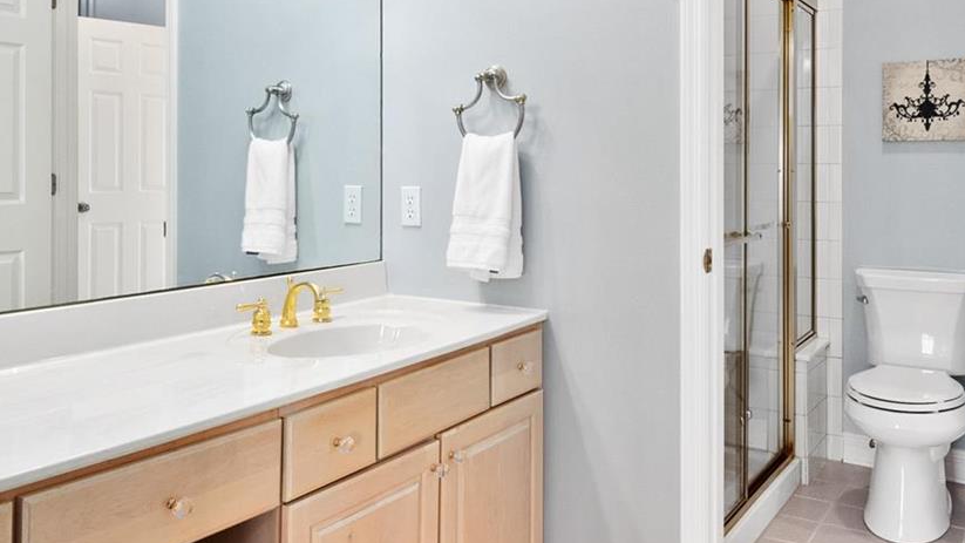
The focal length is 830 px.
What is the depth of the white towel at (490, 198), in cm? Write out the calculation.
Edge pixels: (486, 134), (483, 281)
Physical span ≈ 38.7 cm
Span in pixels = √((486 - 483)² + (281 - 134)²) = 147 px
Distance = focal length · physical span / span in pixels = 830 · 38.7 / 147 = 218.5 cm
